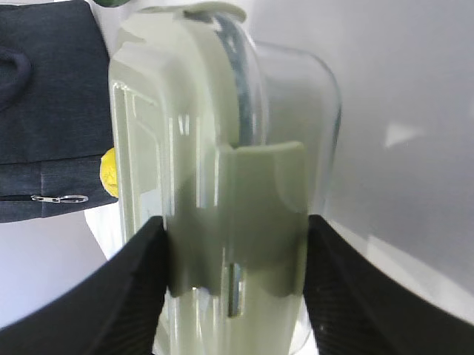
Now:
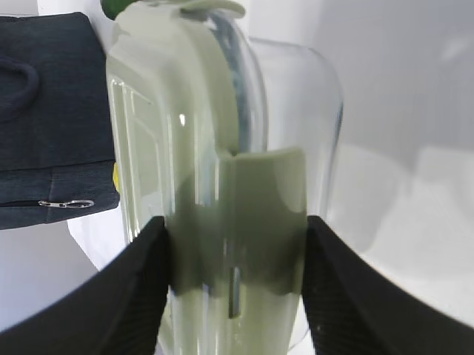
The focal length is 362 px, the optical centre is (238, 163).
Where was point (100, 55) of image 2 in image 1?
[99, 45]
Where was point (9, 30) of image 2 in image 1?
[7, 19]
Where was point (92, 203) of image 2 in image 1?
[86, 198]
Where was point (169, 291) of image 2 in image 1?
moved
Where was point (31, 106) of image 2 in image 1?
[21, 98]
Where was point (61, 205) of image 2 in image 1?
[54, 200]
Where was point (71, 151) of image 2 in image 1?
[61, 144]
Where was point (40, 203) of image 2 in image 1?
[33, 197]
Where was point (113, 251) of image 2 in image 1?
[119, 244]
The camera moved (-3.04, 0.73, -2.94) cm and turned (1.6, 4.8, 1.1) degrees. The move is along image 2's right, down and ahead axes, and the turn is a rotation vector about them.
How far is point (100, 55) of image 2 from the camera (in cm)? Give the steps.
Same point in image 1: (99, 45)
Lens distortion: small
Without the rotation = (99, 45) rotated by (-1.6, -4.8, -1.1) degrees = (62, 55)
Shift in x = 62 − 100 = -38 px
Pixels from centre = 62 − 238 = -176 px
Depth = (focal length × move right − pixels from centre × move ahead) / shift = (362 × (-3.04) − (-176) × (-2.94)) / (-38) = (-1100.48 − 517.44) / (-38) = -1617.92 / (-38) = 42.6 cm
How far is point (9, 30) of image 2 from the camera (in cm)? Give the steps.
Same point in image 1: (7, 19)
Lens distortion: small
Without the rotation = (7, 19) rotated by (-1.6, -4.8, -1.1) degrees = (-38, 27)
Shift in x = -38 − 9 = -47 px
Pixels from centre = -38 − 238 = -276 px
Depth = (focal length × move right − pixels from centre × move ahead) / shift = (362 × (-3.04) − (-276) × (-2.94)) / (-47) = (-1100.48 − 811.44) / (-47) = -1911.92 / (-47) = 40.7 cm
